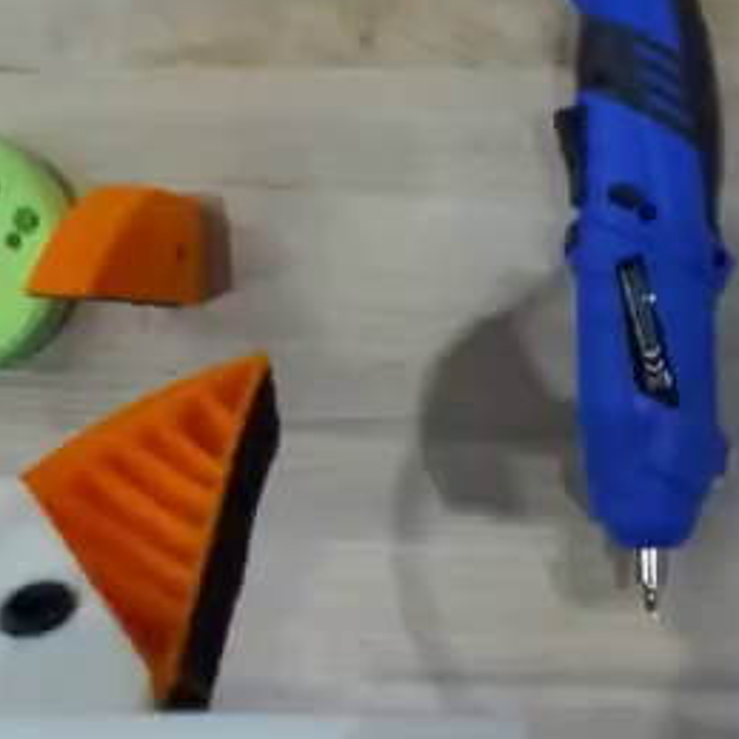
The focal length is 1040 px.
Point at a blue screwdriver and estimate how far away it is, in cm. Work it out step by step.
Location: (640, 121)
Endpoints: (573, 284), (729, 271)
Size in the image = √((729 - 573)² + (284 - 271)²) = 157 px
Physical size ≈ 5.3 cm
Distance from the camera = focal length × physical size / size in the image = 1040 × 5.3 / 157 = 35.1 cm
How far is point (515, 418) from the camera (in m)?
0.380
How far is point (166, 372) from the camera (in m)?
0.390
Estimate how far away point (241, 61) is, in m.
0.389
